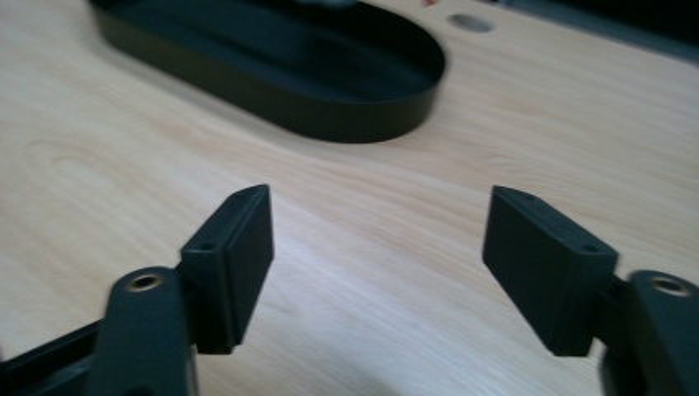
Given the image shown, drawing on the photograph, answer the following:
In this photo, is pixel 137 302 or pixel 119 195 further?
pixel 119 195

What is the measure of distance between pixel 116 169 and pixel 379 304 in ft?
0.497

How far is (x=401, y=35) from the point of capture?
30.1 cm

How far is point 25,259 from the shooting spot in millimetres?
146

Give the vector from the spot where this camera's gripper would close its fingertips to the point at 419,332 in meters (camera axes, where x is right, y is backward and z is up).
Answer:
(0.020, -0.034, -0.049)

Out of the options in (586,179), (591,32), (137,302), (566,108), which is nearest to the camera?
(137,302)

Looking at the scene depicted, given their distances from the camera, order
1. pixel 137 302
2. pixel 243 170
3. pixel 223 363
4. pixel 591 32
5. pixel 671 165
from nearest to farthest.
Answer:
1. pixel 137 302
2. pixel 223 363
3. pixel 243 170
4. pixel 671 165
5. pixel 591 32

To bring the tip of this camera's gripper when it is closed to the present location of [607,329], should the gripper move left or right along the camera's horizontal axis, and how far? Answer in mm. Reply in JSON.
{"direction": "right", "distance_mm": 40}

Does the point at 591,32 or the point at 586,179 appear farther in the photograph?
the point at 591,32

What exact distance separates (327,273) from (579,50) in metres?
0.387

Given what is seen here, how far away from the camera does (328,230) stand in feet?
0.579

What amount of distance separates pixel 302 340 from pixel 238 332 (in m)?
0.070

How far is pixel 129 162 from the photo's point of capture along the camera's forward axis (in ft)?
0.626

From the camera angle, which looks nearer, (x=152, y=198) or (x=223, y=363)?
(x=223, y=363)

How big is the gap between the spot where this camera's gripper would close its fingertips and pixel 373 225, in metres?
0.070

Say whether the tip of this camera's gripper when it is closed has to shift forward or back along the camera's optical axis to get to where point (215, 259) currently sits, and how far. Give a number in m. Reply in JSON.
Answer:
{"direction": "back", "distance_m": 0.045}

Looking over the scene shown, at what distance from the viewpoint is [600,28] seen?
1.591 ft

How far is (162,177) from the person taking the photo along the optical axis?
18.6cm

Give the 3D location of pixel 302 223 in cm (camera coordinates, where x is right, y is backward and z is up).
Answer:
(-2.3, -17.7, -1.3)

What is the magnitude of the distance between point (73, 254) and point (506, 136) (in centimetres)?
25.9

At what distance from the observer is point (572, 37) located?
40.6 cm

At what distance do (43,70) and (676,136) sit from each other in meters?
0.468

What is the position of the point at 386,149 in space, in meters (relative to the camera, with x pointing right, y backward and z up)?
(0.024, -0.225, 0.030)

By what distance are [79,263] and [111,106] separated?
0.382ft

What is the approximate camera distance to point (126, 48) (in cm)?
25.5

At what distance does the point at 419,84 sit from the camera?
0.278 meters

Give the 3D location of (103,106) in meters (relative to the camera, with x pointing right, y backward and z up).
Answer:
(-0.152, -0.220, 0.056)
